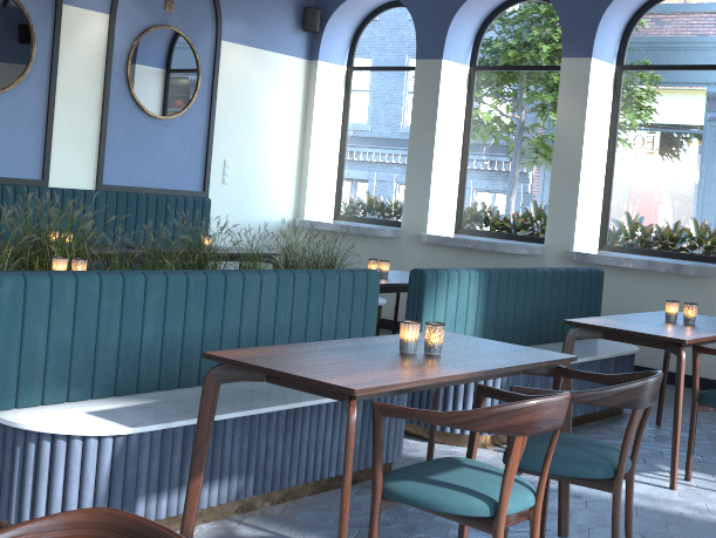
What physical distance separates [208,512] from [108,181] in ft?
18.3

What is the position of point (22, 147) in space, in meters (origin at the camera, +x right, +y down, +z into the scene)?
(-2.73, -1.00, 8.53)

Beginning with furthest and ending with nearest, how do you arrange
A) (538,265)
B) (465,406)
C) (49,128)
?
(538,265), (49,128), (465,406)

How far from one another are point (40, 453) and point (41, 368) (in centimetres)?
37

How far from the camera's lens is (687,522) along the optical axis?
470cm

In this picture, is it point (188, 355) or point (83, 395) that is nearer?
point (83, 395)

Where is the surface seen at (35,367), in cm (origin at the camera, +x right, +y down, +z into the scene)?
(-119, 36, 390)

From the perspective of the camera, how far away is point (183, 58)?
9668 mm

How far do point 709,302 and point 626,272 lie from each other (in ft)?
2.47

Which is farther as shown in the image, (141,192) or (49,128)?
(141,192)

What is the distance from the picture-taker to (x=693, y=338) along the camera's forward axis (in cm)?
529

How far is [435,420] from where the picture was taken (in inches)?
123

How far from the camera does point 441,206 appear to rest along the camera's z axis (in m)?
10.2

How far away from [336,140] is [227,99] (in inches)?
62.0

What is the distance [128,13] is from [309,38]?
93.3 inches

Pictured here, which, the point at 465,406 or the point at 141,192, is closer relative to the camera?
the point at 465,406

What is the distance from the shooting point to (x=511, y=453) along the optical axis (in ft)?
10.2

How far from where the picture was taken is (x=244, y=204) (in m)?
10.5

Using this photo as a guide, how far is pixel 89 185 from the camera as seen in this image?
9.07 m

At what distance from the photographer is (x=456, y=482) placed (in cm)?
326

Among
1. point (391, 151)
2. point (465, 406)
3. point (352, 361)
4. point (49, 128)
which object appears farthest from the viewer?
point (391, 151)

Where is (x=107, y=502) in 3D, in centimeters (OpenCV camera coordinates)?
(-89, 82, 374)

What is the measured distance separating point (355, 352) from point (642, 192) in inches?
233
